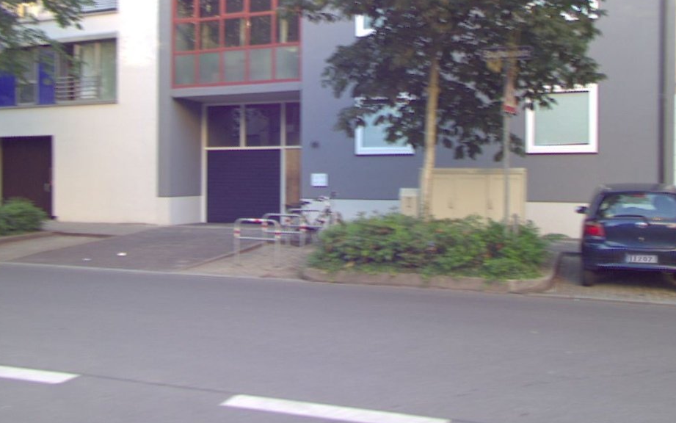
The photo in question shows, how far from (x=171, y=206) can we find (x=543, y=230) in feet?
34.7

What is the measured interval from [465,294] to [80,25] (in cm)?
1592

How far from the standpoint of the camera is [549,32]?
461 inches

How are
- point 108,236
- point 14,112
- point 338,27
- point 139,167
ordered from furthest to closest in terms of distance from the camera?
point 14,112 > point 139,167 > point 338,27 > point 108,236

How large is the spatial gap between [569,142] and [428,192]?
4.25 meters

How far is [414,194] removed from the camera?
14.9 metres

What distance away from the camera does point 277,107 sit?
24.6m

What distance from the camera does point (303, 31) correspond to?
62.2 feet

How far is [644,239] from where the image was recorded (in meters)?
10.9

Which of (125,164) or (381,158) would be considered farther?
(125,164)

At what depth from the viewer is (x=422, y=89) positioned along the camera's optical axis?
13916 millimetres

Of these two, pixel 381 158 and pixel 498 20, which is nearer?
pixel 498 20

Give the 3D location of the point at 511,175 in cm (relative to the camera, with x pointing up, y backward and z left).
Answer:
(68, -1422, -326)

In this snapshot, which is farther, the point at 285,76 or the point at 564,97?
the point at 285,76

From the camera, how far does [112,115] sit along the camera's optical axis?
2097cm

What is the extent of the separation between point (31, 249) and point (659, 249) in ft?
40.4

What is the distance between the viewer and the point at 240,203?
2187 centimetres

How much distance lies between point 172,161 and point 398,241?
10573 millimetres

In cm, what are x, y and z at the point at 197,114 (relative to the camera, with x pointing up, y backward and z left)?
(283, -2169, 427)

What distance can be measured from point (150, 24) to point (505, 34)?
464 inches

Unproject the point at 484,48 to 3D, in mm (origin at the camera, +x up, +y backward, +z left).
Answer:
(2409, -11308, -2218)

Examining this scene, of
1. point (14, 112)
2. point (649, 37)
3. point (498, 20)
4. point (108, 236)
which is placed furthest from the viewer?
point (14, 112)

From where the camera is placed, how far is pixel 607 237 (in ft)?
36.6
